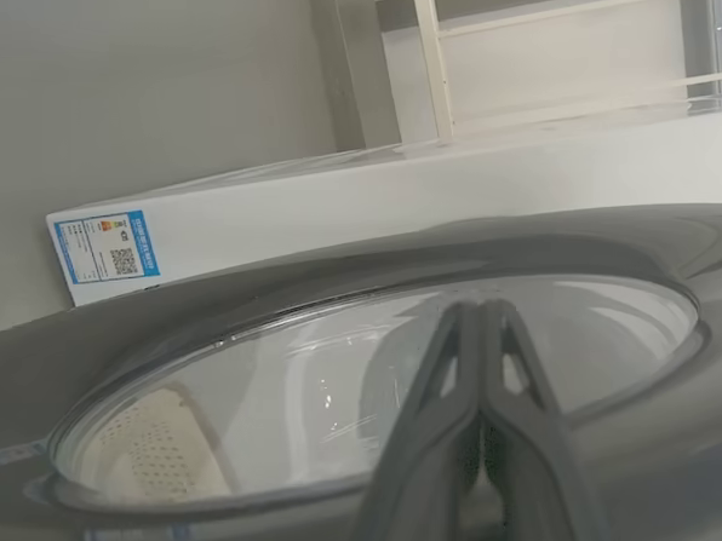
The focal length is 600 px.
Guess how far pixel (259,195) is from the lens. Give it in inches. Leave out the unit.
21.5
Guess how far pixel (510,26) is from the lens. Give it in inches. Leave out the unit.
37.7
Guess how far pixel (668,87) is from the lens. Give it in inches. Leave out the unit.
35.8
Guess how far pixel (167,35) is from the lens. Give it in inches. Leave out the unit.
29.7
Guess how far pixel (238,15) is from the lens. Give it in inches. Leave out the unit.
33.7
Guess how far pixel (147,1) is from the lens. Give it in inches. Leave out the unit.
28.9
